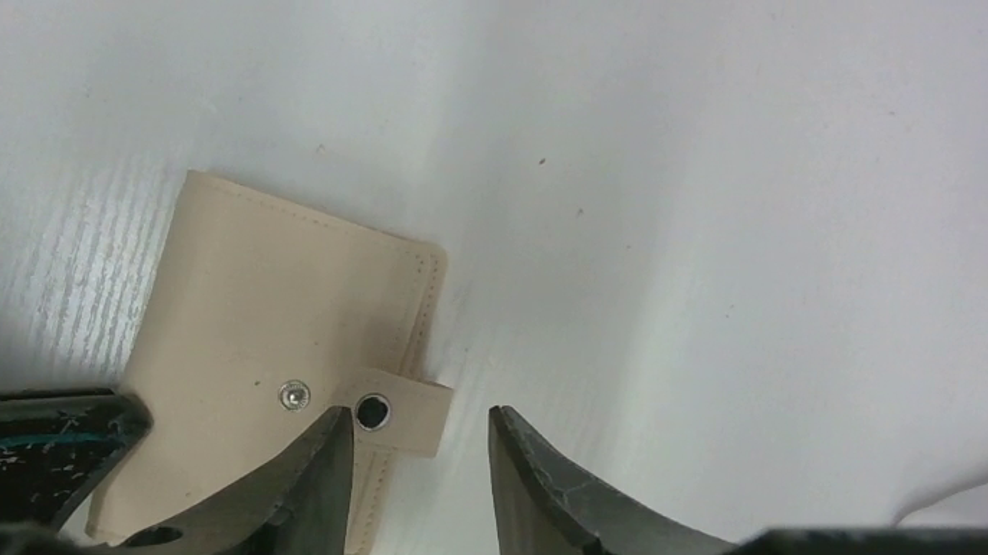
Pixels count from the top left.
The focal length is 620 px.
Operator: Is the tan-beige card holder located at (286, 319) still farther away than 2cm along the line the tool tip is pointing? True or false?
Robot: True
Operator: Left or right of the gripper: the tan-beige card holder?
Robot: left
